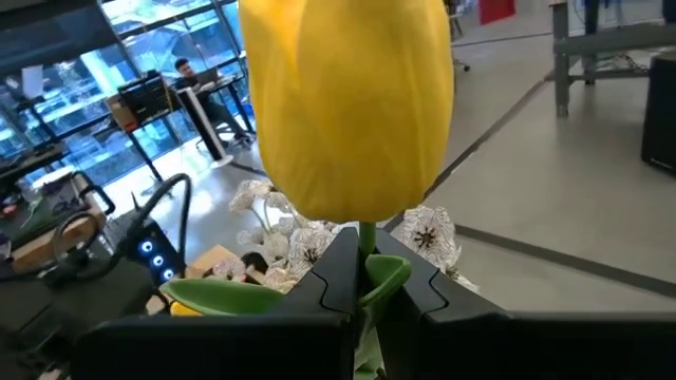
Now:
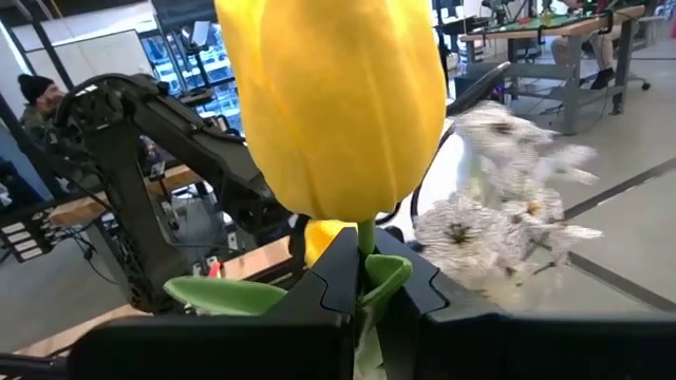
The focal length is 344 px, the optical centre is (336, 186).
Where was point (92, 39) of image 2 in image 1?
out of view
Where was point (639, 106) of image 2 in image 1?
[465, 84]
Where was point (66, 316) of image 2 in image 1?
out of view
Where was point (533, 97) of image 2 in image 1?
hidden
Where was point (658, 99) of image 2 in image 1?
[477, 77]
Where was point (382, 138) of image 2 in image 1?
moved
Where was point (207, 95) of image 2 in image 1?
[57, 151]
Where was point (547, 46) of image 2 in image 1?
hidden
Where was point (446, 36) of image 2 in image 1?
hidden
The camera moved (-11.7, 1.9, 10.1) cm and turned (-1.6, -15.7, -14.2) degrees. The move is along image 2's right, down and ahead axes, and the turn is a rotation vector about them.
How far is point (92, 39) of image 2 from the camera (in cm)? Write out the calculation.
Same point in image 1: out of view, so can't triangulate
Depth ≈ 415.6 cm
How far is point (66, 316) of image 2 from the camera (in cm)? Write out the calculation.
Same point in image 1: out of view, so can't triangulate
Depth ≈ 219.7 cm
